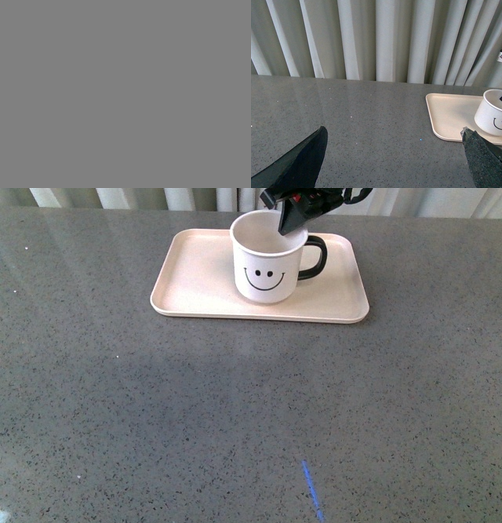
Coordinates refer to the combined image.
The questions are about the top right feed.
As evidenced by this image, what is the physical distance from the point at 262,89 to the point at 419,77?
629 millimetres

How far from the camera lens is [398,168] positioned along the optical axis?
34.4 centimetres

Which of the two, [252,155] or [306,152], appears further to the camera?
[252,155]

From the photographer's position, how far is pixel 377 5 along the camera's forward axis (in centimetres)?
55.1

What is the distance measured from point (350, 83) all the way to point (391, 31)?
0.263 m

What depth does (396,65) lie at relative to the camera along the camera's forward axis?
2.245ft

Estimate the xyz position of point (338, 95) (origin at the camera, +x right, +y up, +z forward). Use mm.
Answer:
(-140, -5, 611)

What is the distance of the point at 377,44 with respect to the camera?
0.626m

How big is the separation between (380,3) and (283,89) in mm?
478

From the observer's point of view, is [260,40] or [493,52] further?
[260,40]

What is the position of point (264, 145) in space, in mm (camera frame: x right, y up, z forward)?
(-270, -125, 397)

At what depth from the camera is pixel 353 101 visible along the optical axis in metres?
0.573

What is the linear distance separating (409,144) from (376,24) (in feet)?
1.376

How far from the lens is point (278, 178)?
60mm

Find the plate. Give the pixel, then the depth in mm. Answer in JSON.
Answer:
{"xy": [450, 121], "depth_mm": 480}

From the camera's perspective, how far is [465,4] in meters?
0.507

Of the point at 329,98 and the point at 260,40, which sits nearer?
the point at 329,98

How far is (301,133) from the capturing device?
436mm
